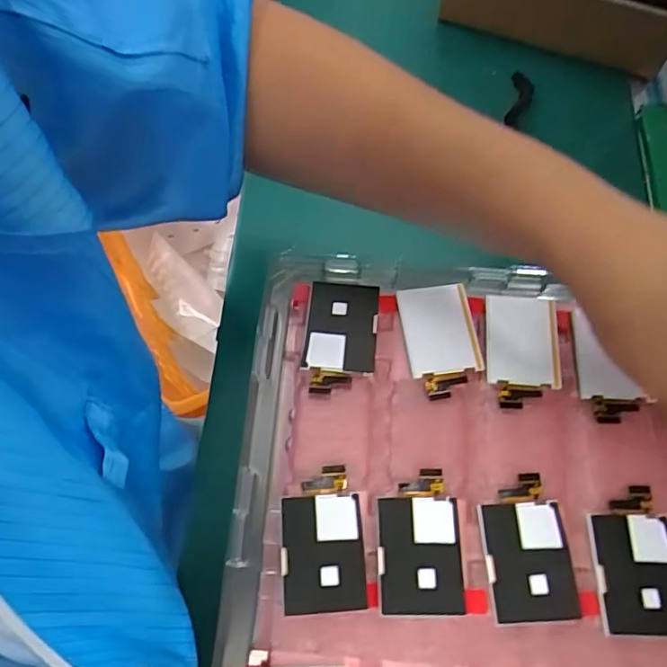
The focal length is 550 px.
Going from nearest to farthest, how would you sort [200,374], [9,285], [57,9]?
[57,9], [9,285], [200,374]

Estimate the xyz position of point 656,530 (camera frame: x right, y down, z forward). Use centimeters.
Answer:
(13.6, 8.3, 23.0)

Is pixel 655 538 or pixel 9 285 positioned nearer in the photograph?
pixel 9 285

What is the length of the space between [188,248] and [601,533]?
88.3 cm

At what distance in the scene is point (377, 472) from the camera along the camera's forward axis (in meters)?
0.248

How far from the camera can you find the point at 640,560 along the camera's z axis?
8.90 inches

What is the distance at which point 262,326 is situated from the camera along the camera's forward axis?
273mm

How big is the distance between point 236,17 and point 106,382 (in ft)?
0.550

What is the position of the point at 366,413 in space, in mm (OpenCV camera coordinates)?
(15, 38, 256)

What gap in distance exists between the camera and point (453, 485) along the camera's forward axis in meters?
0.246

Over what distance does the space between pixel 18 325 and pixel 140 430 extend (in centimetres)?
10.4

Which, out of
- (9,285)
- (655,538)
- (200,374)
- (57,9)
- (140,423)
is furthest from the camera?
(200,374)

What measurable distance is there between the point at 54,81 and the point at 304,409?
161 millimetres

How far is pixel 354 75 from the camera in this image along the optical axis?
209mm

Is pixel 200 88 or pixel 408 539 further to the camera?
pixel 408 539

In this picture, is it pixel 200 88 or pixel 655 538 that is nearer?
pixel 200 88

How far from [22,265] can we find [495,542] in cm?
21.3

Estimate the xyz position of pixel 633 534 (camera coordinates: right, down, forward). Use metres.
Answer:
(0.126, 0.084, 0.229)

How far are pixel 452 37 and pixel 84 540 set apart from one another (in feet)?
1.496

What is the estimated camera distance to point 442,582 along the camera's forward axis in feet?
0.737

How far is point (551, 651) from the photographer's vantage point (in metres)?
0.222

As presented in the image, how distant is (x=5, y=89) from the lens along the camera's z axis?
0.556ft

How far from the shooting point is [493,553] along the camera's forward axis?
22.9 centimetres
